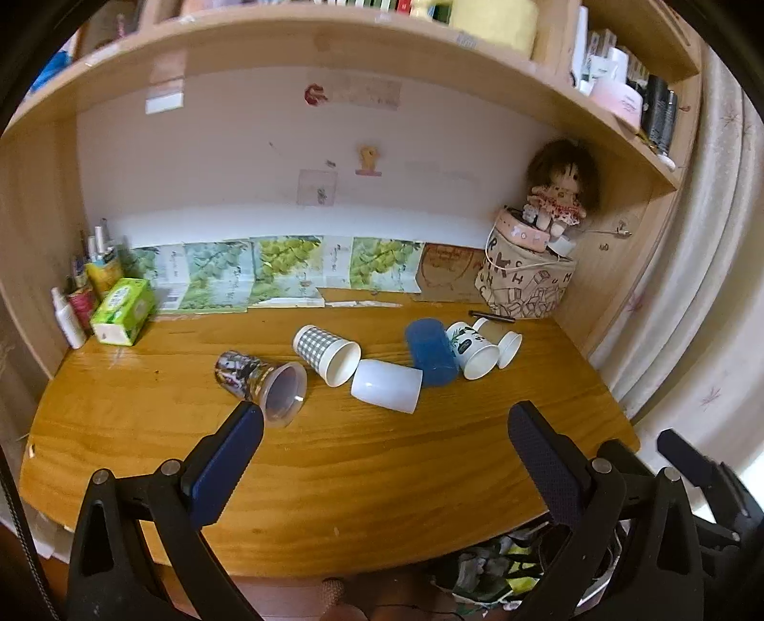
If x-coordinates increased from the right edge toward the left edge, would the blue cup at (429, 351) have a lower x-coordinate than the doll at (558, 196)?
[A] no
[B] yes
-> [A]
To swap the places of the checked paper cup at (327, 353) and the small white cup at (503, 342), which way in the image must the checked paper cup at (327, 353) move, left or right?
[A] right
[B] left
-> [A]
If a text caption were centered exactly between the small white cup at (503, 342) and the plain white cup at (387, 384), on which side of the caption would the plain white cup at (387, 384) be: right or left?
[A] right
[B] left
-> [B]
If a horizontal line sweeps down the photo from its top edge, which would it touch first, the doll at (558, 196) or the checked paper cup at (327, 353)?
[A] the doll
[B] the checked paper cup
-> [A]
